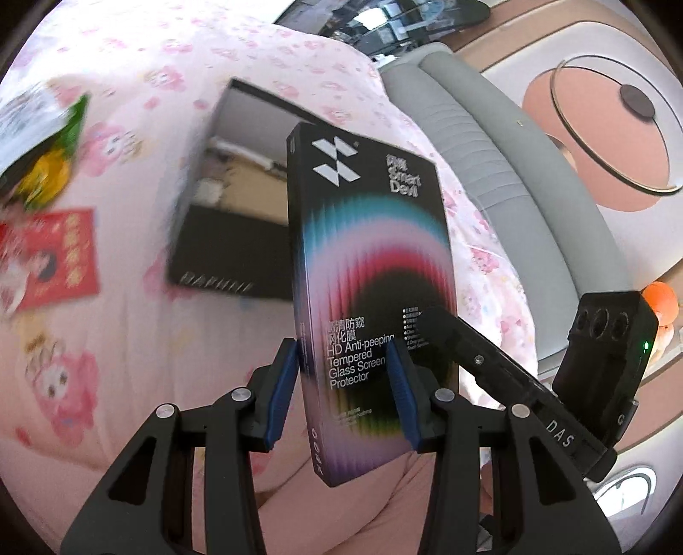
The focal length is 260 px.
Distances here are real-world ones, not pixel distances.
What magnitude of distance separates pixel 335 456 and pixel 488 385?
7.5cm

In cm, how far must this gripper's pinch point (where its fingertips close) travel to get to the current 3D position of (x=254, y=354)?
12.4

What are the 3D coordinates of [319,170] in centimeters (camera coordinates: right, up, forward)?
(-0.9, 4.8, 11.0)

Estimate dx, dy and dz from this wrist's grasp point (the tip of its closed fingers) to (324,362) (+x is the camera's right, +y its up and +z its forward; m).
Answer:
(-0.006, 0.001, -0.026)

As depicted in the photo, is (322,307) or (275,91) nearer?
(322,307)

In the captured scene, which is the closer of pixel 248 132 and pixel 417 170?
pixel 417 170

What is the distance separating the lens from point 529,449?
4.6 cm

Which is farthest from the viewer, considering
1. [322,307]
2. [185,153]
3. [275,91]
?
[275,91]

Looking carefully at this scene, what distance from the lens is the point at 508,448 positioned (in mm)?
53

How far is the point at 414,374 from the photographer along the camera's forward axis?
0.09 meters

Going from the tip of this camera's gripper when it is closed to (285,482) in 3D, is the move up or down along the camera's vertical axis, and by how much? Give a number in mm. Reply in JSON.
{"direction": "down", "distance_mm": 165}

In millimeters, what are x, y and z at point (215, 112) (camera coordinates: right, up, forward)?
(-160, 215, 259)

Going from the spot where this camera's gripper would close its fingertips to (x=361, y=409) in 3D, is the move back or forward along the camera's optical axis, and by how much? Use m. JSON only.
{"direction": "back", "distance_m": 0.021}

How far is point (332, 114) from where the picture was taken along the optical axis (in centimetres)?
53.1

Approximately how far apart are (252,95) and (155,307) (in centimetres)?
27.2

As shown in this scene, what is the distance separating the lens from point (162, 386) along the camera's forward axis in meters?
0.15

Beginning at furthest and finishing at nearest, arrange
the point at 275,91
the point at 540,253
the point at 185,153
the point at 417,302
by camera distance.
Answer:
the point at 540,253
the point at 275,91
the point at 185,153
the point at 417,302

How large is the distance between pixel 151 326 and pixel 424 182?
0.22 metres

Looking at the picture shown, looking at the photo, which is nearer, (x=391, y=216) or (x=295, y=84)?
(x=391, y=216)

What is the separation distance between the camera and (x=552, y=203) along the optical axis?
2.045 ft

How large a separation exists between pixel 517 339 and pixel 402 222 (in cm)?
62.8

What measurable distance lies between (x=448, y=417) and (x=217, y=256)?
0.587ft

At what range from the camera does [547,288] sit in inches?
25.19

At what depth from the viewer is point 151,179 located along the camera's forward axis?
0.20 metres

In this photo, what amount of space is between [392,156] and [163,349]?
0.21 metres

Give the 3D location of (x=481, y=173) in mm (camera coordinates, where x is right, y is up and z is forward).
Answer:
(449, 338, 694)

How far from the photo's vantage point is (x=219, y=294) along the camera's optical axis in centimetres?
22.0
